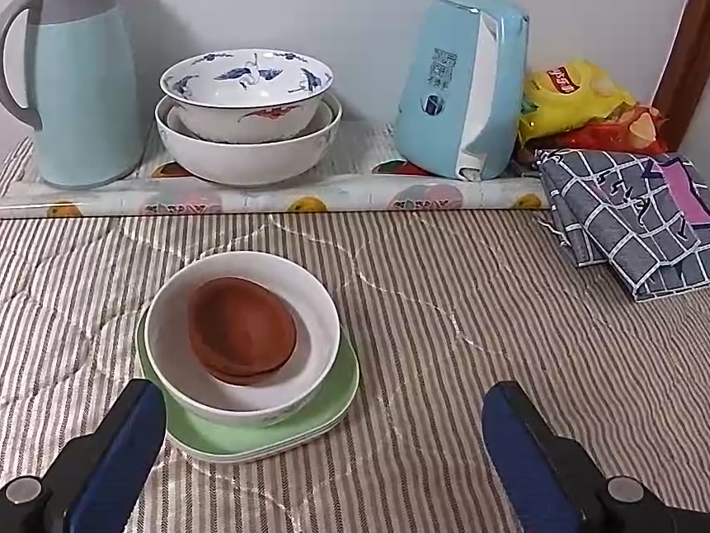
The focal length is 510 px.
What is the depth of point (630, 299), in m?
0.458
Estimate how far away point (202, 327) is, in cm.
31.0
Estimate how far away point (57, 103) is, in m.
0.432
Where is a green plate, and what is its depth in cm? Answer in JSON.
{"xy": [201, 438], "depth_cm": 29.7}
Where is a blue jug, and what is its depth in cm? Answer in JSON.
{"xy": [458, 114], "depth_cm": 50.7}
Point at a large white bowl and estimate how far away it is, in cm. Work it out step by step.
Location: (233, 404)
Opposite edges: (169, 278), (314, 391)
Size in the image = √((314 − 169)² + (391 − 278)²) = 184 px
Actual size ≈ 11.8 cm
Distance = focal length × actual size / size in the image = 510 × 11.8 / 184 = 32.7 cm
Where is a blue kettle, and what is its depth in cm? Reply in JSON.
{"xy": [82, 110], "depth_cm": 44.8}
